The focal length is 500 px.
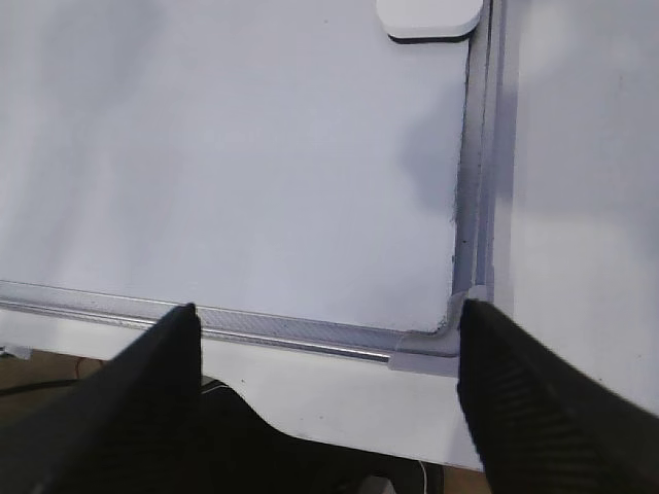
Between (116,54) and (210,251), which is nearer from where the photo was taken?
(210,251)

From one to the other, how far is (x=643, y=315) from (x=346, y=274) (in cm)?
15.6

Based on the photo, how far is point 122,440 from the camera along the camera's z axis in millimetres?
77

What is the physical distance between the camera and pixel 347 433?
0.278 m

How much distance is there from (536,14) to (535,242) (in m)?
0.146

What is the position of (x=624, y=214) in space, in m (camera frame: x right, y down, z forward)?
(0.158, -0.007, 0.276)

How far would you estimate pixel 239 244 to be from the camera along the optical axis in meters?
0.315

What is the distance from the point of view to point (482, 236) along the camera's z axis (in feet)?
0.919

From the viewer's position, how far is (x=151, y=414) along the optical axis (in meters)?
0.090

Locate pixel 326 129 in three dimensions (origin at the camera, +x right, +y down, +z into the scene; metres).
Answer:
(-0.003, -0.063, 0.323)

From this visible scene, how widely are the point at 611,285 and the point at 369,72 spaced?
0.189 metres

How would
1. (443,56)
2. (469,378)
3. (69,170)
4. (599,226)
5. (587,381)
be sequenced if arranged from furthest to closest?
(69,170), (443,56), (599,226), (469,378), (587,381)

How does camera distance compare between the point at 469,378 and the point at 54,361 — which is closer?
the point at 469,378

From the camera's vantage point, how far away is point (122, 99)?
36.8 cm

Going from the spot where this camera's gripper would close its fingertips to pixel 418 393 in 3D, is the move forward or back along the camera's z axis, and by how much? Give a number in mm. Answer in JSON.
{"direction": "forward", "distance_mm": 154}

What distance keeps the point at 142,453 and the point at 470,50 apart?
0.293m

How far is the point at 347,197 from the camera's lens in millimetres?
306

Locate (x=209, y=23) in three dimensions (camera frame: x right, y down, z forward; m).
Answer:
(-0.088, -0.148, 0.367)

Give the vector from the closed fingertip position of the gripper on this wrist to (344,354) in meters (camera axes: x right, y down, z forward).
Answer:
(0.008, 0.044, 0.157)

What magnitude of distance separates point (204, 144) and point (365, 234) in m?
0.129

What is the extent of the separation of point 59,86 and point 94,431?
0.383 meters

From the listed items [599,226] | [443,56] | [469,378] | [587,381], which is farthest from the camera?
[443,56]

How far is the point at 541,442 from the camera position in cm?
8.1

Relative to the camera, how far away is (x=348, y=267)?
294mm

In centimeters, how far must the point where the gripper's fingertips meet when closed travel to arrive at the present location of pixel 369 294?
16.7

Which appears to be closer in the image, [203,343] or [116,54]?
[203,343]

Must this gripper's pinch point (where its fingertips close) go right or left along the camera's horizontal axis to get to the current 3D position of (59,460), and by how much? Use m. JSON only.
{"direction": "left", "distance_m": 0.032}
